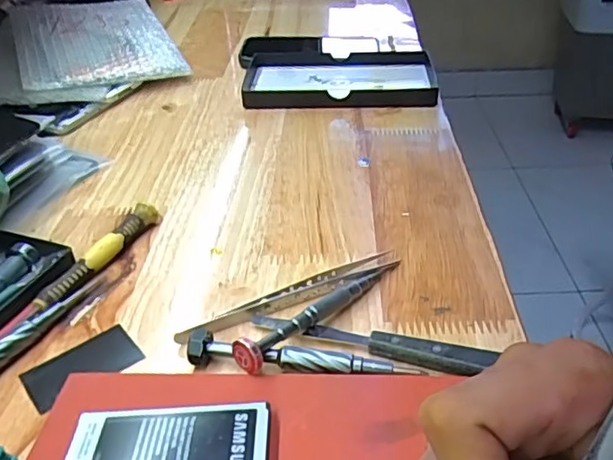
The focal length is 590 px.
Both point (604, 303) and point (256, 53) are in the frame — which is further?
point (604, 303)

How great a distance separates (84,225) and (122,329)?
4.46 inches

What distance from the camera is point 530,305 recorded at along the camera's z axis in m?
1.359

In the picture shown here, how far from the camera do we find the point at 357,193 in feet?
1.356

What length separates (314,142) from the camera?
1.566 ft

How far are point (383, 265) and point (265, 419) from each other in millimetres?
127

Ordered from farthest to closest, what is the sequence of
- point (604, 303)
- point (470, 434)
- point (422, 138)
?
point (604, 303) > point (422, 138) > point (470, 434)

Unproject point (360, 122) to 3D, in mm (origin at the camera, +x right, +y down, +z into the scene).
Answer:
(47, -92, 509)

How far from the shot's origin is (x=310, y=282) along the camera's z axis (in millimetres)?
327

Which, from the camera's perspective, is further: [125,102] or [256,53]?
[256,53]

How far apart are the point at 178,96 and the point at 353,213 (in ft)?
0.885

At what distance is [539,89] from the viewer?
242.1 cm

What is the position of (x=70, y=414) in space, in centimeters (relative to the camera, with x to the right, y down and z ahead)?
(-10.2, 8.0, 26.0)

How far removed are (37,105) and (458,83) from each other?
6.607ft

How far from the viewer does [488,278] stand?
1.092 feet

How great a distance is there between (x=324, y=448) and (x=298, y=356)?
0.050m

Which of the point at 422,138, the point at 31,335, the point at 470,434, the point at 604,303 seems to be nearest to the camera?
the point at 470,434

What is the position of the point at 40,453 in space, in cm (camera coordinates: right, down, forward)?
(-11.2, 9.4, 25.2)

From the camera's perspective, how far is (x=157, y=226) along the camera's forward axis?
15.37 inches

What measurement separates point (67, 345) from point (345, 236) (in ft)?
0.554

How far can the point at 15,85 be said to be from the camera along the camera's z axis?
1.792 ft

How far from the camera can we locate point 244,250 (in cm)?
36.6

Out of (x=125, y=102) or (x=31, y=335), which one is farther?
(x=125, y=102)
